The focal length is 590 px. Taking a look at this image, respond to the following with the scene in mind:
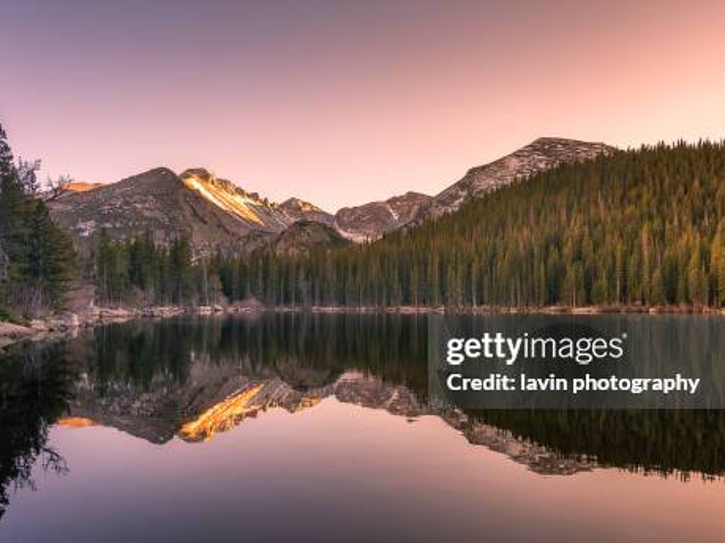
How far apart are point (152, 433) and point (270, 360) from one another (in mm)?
25800

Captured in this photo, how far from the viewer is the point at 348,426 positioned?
79.6 ft

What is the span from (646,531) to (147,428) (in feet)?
58.6

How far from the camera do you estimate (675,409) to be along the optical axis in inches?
996

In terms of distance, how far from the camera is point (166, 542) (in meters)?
11.5

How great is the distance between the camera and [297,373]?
4055 cm

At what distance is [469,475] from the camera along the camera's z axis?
54.7 feet

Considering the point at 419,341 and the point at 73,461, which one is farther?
the point at 419,341

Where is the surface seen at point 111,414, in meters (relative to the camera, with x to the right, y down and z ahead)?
(-10.98, 6.26, 25.41)

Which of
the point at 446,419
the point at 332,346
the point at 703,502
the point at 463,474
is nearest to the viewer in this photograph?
the point at 703,502

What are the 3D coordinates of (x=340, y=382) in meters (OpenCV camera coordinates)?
(-1.37, 6.86, 36.25)

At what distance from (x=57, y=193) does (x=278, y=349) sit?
131 feet

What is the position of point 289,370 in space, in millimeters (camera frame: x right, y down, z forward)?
(-5229, 7095, 42179)

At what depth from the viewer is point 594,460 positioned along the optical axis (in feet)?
58.4

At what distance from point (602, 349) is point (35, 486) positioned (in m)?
49.1

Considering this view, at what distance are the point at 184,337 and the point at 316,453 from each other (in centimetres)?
5517

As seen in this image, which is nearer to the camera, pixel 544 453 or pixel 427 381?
pixel 544 453

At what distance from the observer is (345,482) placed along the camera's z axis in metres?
16.2

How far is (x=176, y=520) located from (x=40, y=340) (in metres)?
55.4

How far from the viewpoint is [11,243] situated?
7562 cm

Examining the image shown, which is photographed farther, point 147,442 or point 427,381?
point 427,381

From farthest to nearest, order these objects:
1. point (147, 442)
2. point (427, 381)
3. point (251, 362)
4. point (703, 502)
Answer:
point (251, 362)
point (427, 381)
point (147, 442)
point (703, 502)

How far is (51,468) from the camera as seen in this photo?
654 inches
